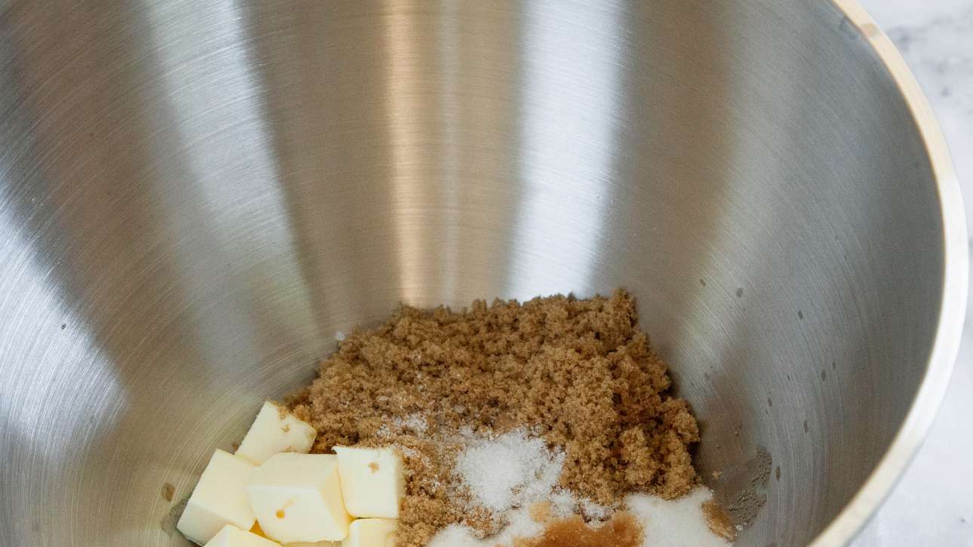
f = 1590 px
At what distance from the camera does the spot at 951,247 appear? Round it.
27 cm
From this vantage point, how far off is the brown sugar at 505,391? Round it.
35 cm
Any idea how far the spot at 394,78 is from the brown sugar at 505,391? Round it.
8 cm
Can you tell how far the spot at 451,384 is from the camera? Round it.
35 cm
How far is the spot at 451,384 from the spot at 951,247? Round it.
12 cm
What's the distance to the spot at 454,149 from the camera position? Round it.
37 cm
